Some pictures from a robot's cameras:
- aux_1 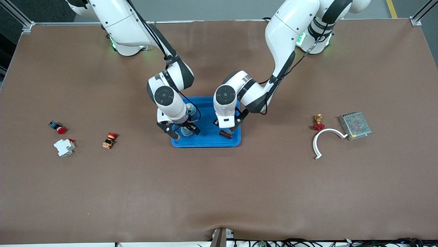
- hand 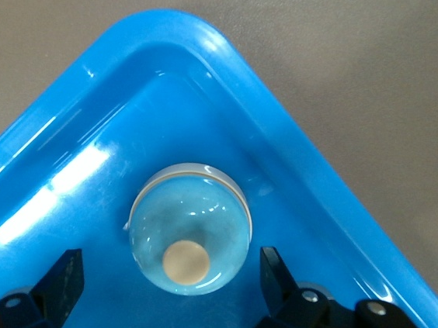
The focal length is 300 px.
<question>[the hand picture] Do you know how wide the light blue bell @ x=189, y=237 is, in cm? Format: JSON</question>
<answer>{"estimate_cm": 5.7}</answer>
